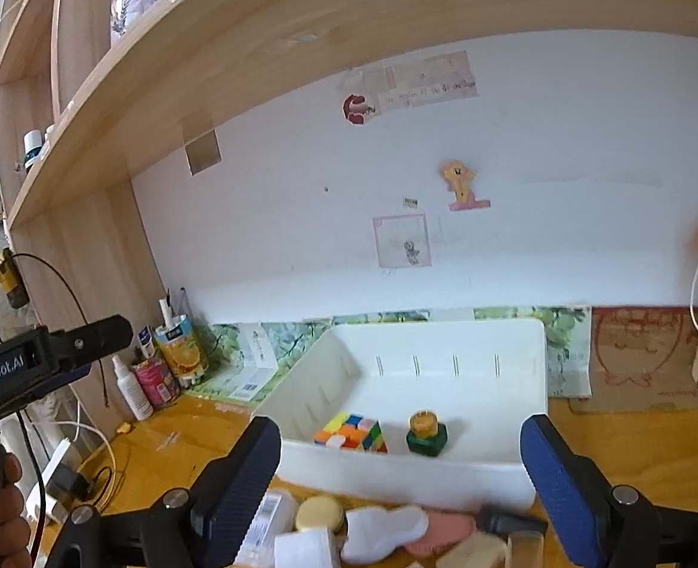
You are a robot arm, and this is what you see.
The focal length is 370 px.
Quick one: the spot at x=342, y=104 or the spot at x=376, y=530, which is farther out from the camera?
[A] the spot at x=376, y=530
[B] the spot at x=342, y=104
[B] the spot at x=342, y=104
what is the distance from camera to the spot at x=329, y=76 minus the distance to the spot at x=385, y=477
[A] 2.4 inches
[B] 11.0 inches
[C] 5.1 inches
[C] 5.1 inches
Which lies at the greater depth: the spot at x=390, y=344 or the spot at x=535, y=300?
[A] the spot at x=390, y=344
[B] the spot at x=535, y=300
[A] the spot at x=390, y=344
